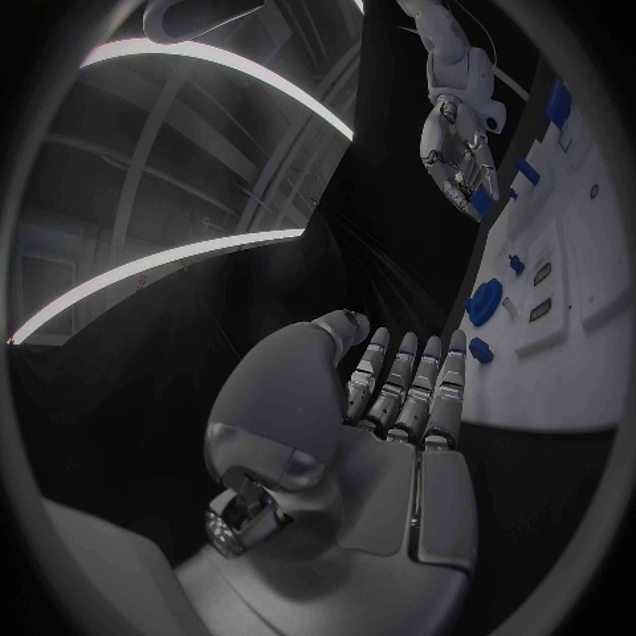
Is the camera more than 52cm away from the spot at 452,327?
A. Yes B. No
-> B
